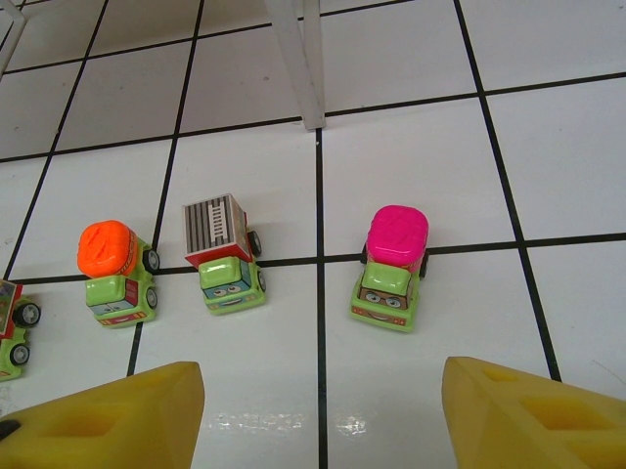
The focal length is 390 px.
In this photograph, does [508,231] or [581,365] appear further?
[508,231]

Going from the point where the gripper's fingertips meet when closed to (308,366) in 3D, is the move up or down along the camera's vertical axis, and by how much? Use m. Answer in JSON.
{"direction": "down", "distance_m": 0.026}

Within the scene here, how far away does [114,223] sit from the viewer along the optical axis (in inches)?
7.77

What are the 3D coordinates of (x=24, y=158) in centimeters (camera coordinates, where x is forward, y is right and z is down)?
(28.5, -21.4, -6.0)

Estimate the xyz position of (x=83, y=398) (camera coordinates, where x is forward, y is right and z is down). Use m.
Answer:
(0.072, -0.043, 0.030)

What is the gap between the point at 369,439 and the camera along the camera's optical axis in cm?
16.5

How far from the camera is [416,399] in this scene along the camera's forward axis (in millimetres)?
168

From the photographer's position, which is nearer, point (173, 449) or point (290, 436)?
point (173, 449)

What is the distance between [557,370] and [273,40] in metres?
0.276

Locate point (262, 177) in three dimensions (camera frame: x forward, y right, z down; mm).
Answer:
(236, -31, -37)

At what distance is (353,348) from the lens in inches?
7.17

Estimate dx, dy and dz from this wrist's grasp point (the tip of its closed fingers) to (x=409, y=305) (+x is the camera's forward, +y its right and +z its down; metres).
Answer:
(0.073, 0.040, -0.006)

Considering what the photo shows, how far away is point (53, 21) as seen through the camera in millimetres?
361

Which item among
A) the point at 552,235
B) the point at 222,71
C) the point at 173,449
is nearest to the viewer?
the point at 173,449

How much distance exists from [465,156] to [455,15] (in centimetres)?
12.1

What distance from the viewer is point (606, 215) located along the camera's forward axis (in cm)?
18.6

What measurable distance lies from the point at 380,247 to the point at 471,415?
0.313 ft

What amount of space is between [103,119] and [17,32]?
17.7cm

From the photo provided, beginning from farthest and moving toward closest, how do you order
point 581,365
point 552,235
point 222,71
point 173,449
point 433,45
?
point 222,71
point 433,45
point 552,235
point 581,365
point 173,449

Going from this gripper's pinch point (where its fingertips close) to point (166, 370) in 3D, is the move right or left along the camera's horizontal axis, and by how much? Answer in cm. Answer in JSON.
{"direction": "left", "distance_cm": 3.4}

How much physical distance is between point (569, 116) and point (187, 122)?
23.8 cm

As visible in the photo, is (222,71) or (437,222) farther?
(222,71)

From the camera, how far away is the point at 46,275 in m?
0.235

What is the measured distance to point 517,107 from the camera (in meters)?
0.223

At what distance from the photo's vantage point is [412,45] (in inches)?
10.24

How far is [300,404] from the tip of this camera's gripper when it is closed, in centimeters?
9.3

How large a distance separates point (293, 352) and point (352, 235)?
6.7 cm
